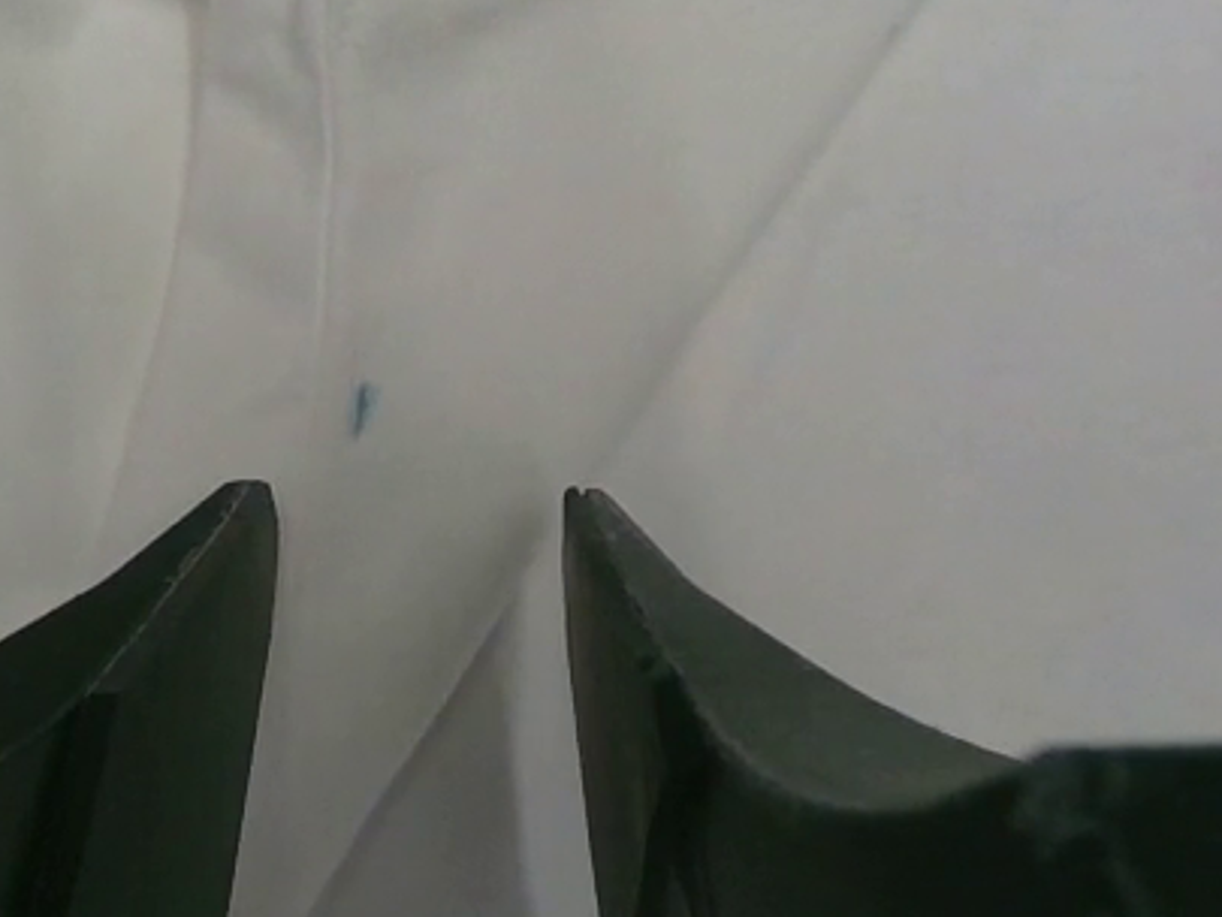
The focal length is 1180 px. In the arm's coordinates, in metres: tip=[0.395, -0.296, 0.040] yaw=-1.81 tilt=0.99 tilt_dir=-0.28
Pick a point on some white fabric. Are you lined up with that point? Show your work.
White fabric: at (432, 52)
Spot straight below the gripper: (411, 508)
Offset right in the image ≈ 0.002 m
Offset up in the image ≈ 0.071 m
Image right, in the arm's axes = (cos(yaw), sin(yaw)) = (cos(-1.81), sin(-1.81)) = (-0.237, -0.972)
Image up, in the arm's axes = (-sin(yaw), cos(yaw)) = (0.972, -0.237)
Move = offset right × image right + offset up × image up = 0.002 × (-0.237, -0.972) + 0.071 × (0.972, -0.237) = (0.069, -0.019) m
Target = tip + move = (0.395, -0.296) + (0.069, -0.019) = (0.464, -0.315) m
Length of the move = √(0.069² + (-0.019)²) = 0.072 m
Lined up (within 0.02 m)? 0.072 ≥ 0.02, so no
